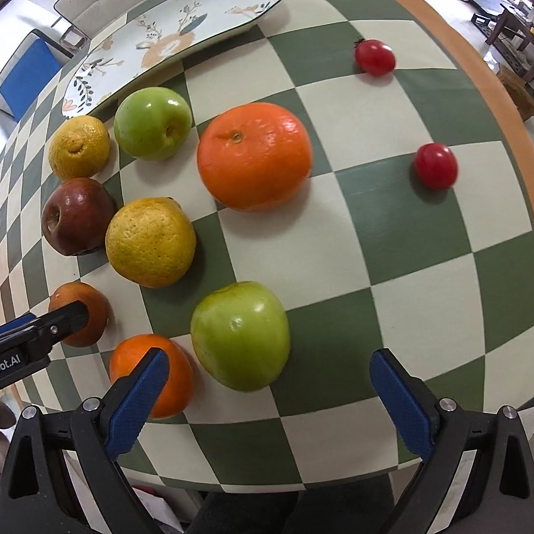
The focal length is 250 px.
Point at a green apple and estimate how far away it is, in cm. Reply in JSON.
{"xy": [240, 335], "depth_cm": 11.1}
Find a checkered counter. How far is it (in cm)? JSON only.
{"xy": [414, 267], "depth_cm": 13.1}
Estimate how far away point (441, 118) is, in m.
0.118
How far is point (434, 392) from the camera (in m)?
0.130
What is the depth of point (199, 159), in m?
0.117
